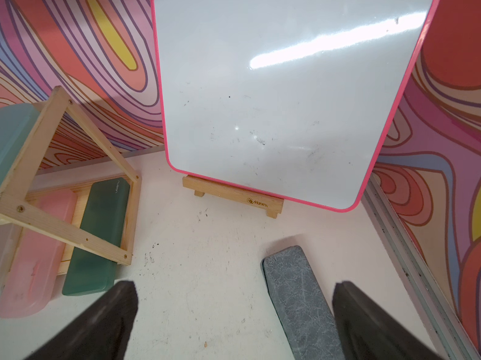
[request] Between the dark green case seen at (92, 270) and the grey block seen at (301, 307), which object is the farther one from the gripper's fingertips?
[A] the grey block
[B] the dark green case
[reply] B
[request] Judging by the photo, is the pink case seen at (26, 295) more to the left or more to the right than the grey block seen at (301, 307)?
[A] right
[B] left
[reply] B
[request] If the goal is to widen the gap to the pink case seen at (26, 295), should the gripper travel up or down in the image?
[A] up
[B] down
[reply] A
